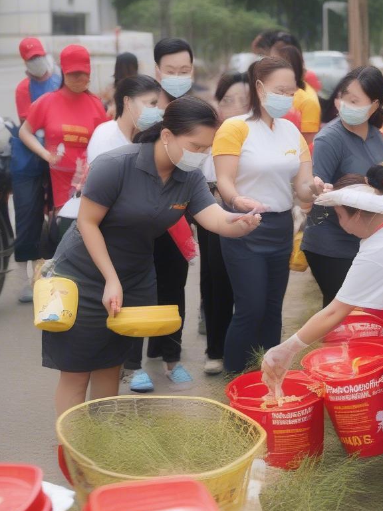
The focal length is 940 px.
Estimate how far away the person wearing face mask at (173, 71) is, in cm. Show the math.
Edge pixels: (164, 38), (169, 102)
Real size ≈ 35.8 cm
Size in the image = √((169 - 164)² + (102 - 38)²) = 64 px
Distance from the camera = focal length × real size / size in the image = 940 × 35.8 / 64 = 525.8 cm
